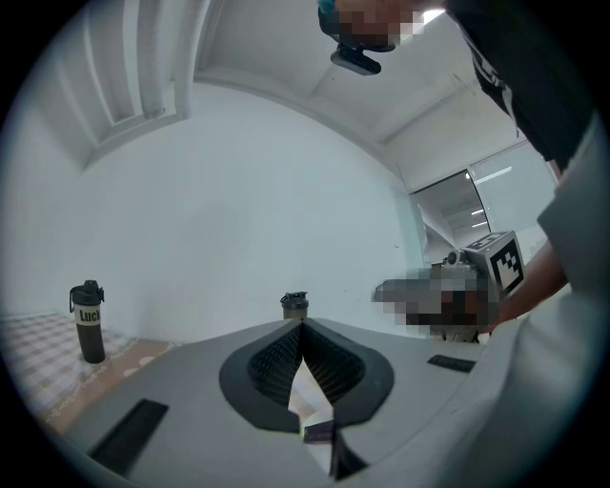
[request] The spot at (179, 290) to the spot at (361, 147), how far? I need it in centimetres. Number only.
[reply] 253.7
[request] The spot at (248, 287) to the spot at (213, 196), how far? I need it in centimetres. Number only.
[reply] 43.5
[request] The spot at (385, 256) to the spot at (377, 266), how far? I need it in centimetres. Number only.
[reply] 15.8
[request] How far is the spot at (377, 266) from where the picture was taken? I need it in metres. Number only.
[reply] 1.054
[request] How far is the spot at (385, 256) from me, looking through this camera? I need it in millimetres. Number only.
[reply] 1138
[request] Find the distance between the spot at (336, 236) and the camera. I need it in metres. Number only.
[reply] 0.891
